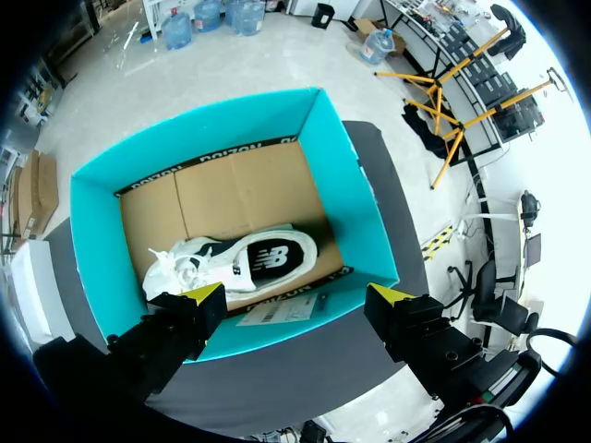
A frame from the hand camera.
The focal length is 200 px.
Q: Give me the depth of the point at <256, 88>. Measure in metres. Leave out the unit.
A: 1.20
Q: Estimate depth: the point at <247, 338>. Measure in metres. Leave out the unit.
A: 0.19
Q: Which one is more distant from the lens: the point at <430, 248> or the point at <250, 85>?
A: point at <430, 248>
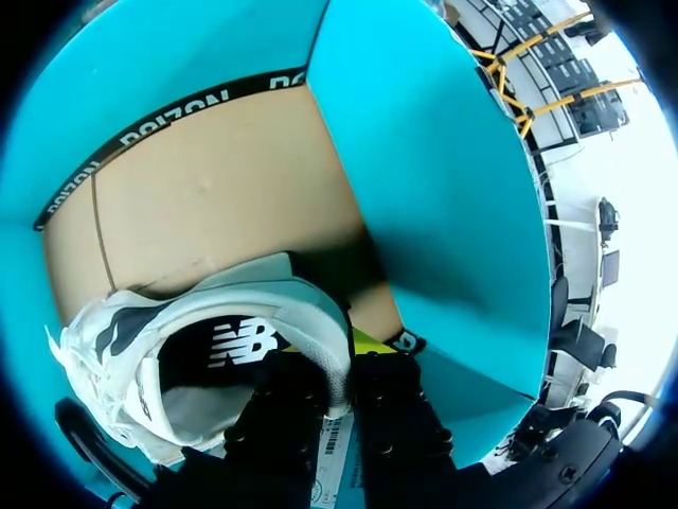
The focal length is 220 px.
Q: Give me the depth of the point at <217, 246>. Measure in metres. Leave out the unit.
A: 0.16
Q: Estimate depth: the point at <285, 188>. Measure in metres. Leave out the unit.
A: 0.18
Q: Which one is more distant from the lens: the point at <225, 323> or the point at <470, 197>?
A: point at <225, 323>
